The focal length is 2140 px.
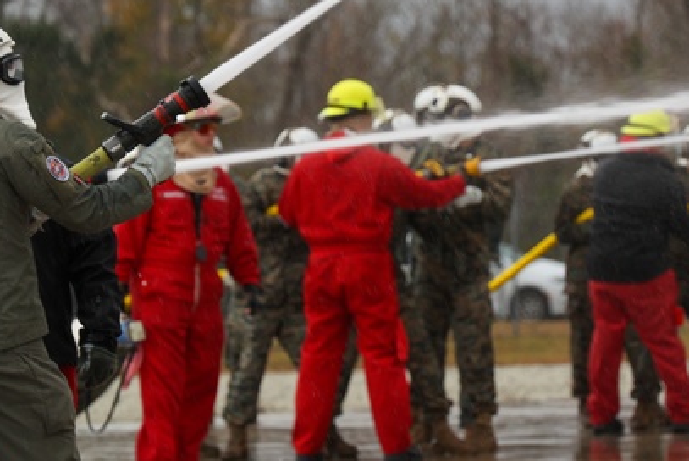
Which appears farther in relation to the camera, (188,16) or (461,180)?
(188,16)

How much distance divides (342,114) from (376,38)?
39926mm

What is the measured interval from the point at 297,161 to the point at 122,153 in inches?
242

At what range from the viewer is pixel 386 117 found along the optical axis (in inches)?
594

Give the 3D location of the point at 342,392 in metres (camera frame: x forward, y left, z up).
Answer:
(14.93, 0.01, -1.13)

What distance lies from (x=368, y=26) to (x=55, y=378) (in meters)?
45.0

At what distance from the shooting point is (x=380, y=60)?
5224 centimetres

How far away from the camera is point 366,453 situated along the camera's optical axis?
1494cm

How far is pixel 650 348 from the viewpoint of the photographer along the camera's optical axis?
14.9 meters

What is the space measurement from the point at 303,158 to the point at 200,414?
2183mm

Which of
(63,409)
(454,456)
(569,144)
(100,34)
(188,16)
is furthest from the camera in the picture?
(188,16)

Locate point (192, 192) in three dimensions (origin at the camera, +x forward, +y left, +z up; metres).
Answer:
(11.76, 0.84, 0.21)

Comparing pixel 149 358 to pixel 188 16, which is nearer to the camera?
pixel 149 358

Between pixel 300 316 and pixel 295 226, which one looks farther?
pixel 300 316

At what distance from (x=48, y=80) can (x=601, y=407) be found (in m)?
26.5

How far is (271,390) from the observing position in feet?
73.5

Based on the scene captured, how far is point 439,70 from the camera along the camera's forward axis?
167 feet

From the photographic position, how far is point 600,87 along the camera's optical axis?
46.4 m

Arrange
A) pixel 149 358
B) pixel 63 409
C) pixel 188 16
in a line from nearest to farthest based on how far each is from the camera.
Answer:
pixel 63 409, pixel 149 358, pixel 188 16

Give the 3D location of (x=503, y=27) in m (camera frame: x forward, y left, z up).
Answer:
(52.21, -3.90, 4.96)

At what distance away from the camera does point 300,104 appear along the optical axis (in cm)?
4842

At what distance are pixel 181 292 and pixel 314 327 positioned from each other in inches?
84.2

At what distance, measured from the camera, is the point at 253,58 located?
8.04 m
